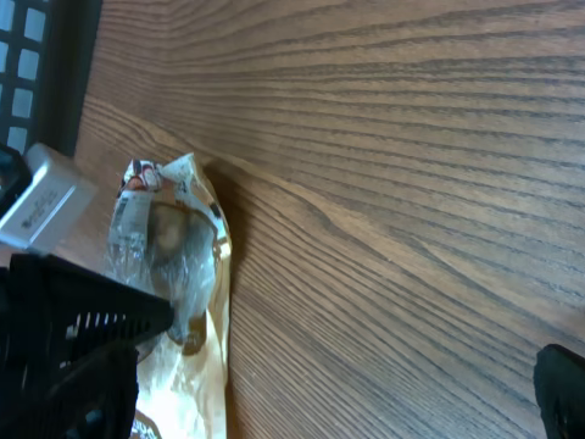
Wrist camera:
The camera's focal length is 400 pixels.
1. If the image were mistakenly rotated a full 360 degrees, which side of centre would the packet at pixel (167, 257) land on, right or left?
left
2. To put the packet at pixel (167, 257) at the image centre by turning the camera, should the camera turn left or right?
left
